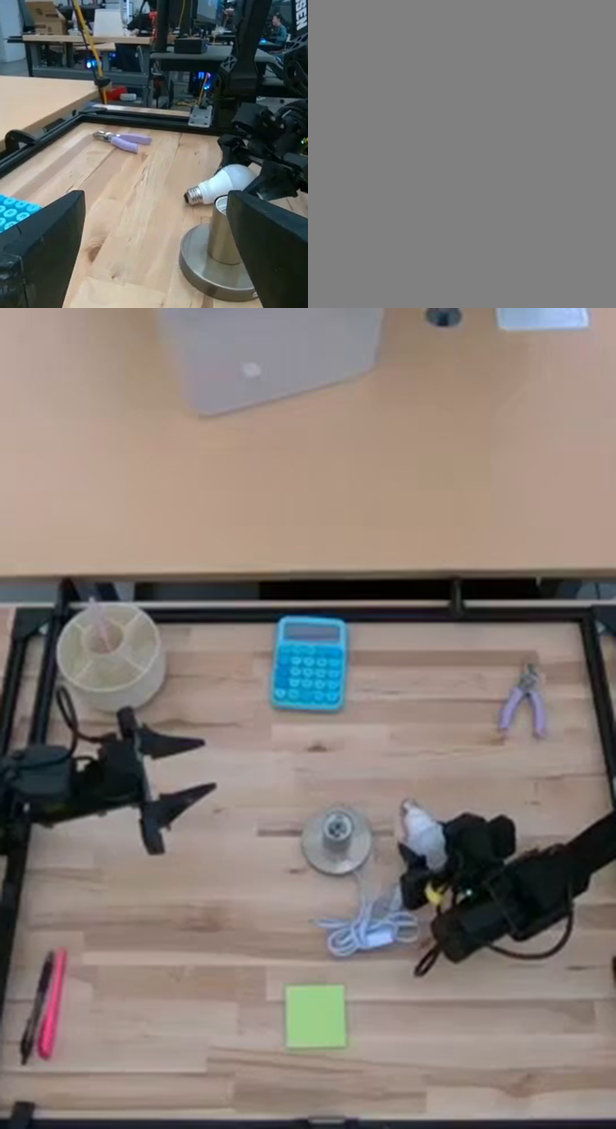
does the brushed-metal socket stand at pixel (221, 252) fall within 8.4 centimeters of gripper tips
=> no
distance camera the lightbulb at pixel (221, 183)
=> approximately 40.3 centimeters
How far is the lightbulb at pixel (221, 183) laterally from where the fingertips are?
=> right by 11.7 centimeters
